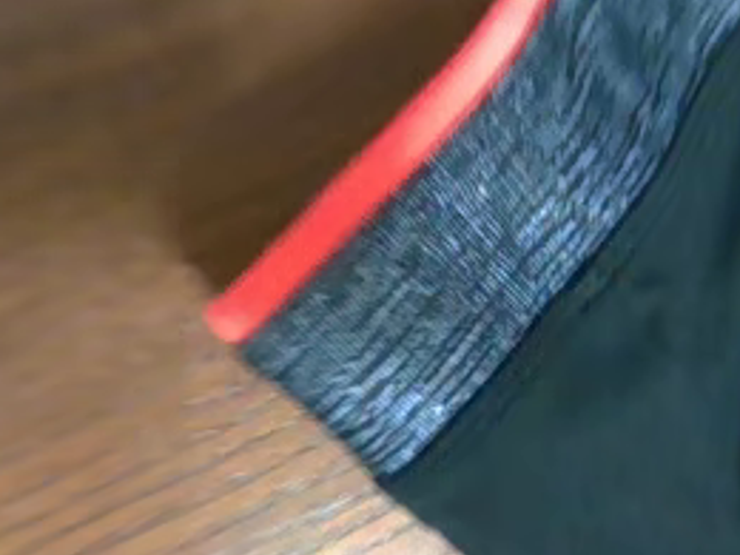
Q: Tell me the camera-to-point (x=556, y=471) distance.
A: 185 mm.
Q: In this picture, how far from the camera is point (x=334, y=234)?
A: 164 mm.
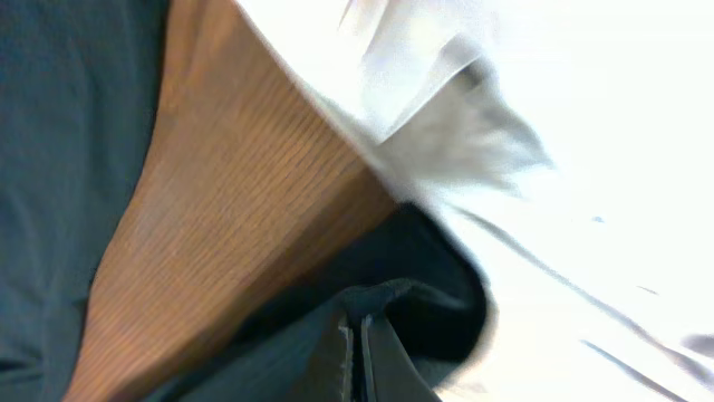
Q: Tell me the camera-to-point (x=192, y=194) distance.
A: 202 mm.
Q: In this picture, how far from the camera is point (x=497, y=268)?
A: 141 mm.
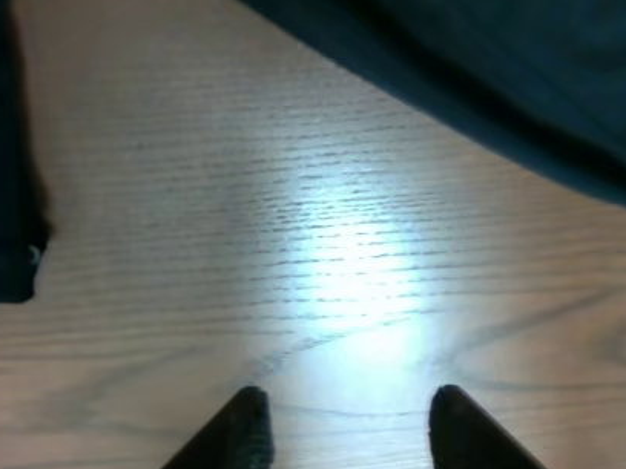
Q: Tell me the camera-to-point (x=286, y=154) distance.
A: 201 mm.
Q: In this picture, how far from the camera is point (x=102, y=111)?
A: 188 mm.
